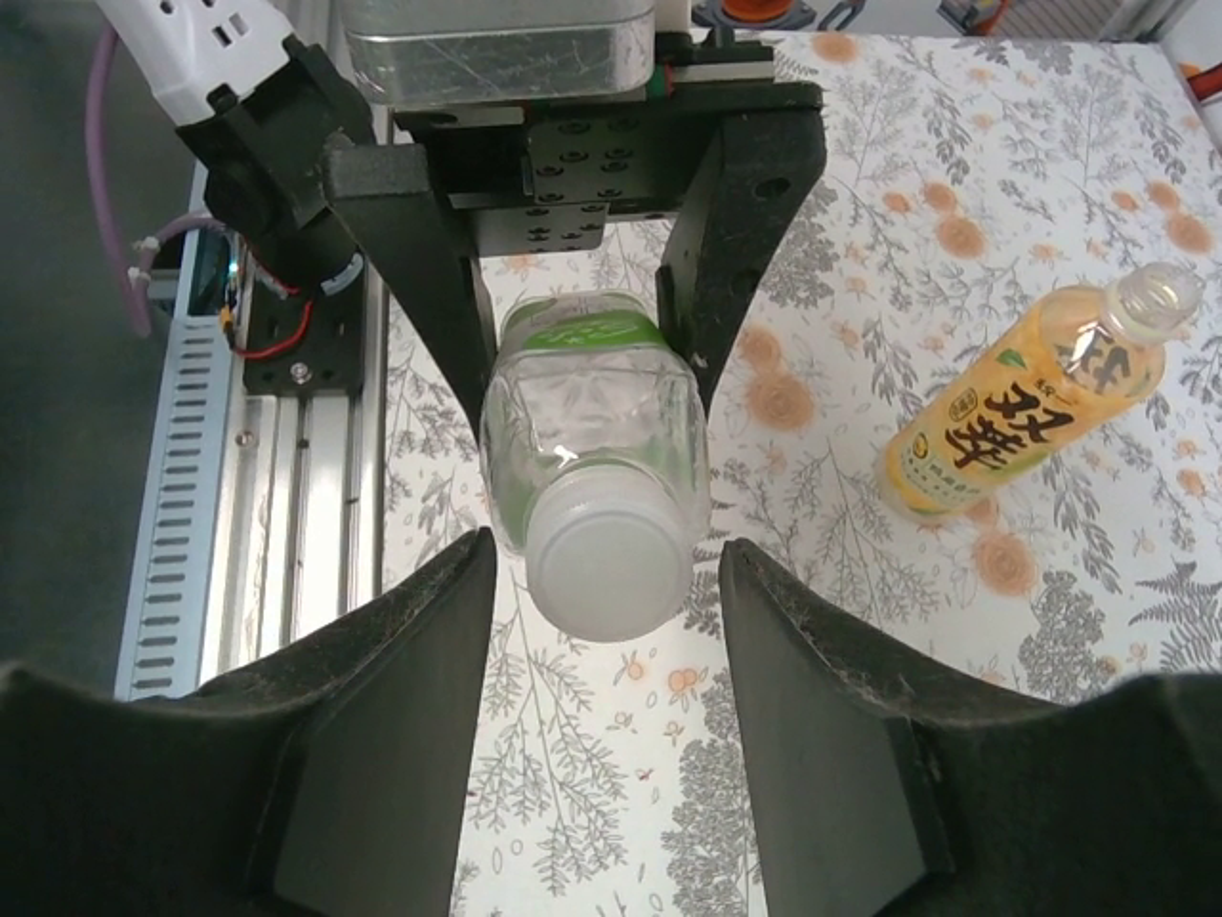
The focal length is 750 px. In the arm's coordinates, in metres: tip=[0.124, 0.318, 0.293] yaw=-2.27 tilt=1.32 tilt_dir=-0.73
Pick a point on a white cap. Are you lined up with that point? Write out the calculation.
White cap: pixel (602, 558)
Going straight down, the gripper lands at: (605, 552)
Error right in the picture ≈ -0.002 m
Error up in the picture ≈ -0.004 m
Picture right, in the arm's axes = (cos(yaw), sin(yaw)) = (cos(-2.27), sin(-2.27)) = (-0.644, -0.765)
Picture up, in the arm's axes = (-sin(yaw), cos(yaw)) = (0.765, -0.644)
Move = error right × picture right + error up × picture up = -0.002 × (-0.644, -0.765) + (-0.004) × (0.765, -0.644) = (-0.002, 0.004) m
New position = tip + move = (0.124, 0.318) + (-0.002, 0.004) = (0.122, 0.322) m
Distance to move = √((-0.002)² + 0.004²) = 0.004 m
Lined up (within 0.02 m)? 0.004 < 0.02, so yes
